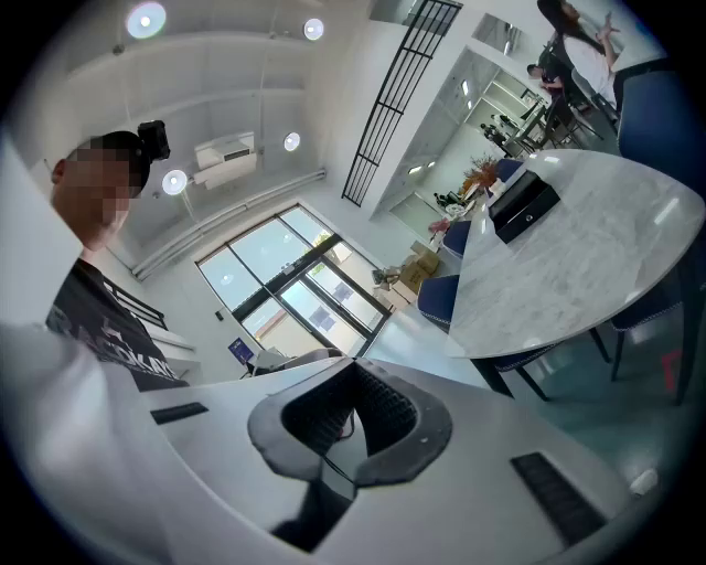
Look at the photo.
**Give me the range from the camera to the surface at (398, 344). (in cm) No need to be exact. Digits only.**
348

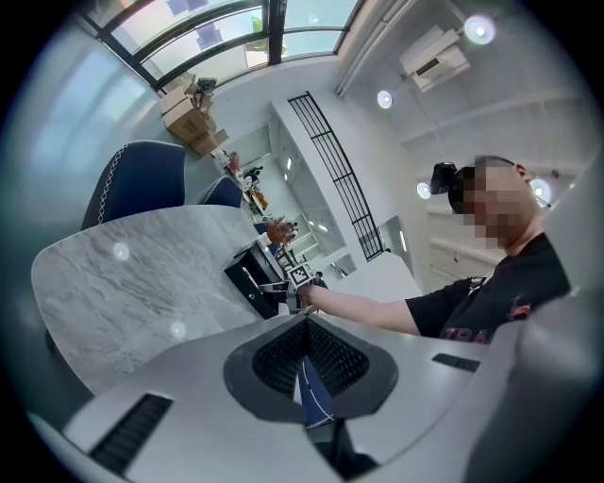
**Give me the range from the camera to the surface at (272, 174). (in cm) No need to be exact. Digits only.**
551

